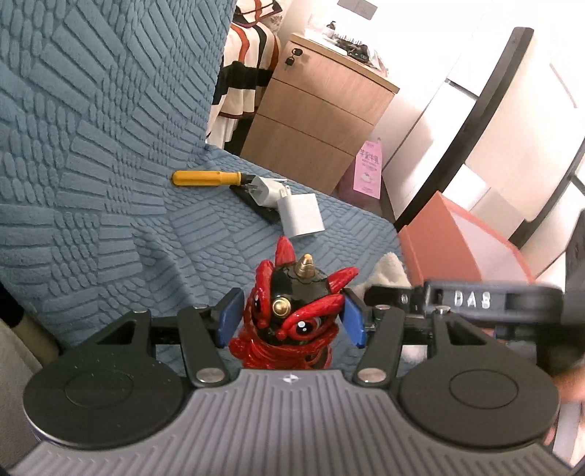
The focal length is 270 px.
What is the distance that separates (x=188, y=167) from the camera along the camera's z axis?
1.204 feet

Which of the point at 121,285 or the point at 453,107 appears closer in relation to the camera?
the point at 121,285

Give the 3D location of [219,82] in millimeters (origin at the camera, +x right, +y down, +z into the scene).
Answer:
(-147, -290, 470)

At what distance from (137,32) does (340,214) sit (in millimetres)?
379

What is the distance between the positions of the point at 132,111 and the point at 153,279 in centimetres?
15.7

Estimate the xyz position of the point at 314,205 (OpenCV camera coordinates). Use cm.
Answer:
(2.7, -3.1, 35.7)

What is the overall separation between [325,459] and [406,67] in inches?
56.49

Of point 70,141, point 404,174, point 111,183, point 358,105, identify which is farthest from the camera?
point 404,174

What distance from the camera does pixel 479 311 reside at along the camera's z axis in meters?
0.111

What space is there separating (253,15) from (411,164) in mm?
957

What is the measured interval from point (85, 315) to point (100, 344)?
15.2 centimetres

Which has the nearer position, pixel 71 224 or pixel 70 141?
pixel 70 141

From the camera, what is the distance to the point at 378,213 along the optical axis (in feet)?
4.409

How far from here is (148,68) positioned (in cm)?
17.8

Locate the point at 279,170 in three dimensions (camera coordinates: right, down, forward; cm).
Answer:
(-5.7, -23.4, 106.3)

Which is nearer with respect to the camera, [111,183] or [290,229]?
[111,183]

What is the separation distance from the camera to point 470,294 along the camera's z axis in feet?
0.386

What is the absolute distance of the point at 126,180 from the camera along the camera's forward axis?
0.738 ft

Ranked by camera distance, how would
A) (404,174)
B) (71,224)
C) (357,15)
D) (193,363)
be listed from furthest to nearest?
(404,174) → (357,15) → (71,224) → (193,363)

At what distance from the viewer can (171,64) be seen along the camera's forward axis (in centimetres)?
21.2

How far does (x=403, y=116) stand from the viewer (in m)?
1.249

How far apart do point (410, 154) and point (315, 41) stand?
76.4 centimetres

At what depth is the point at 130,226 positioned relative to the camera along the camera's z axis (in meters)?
0.245
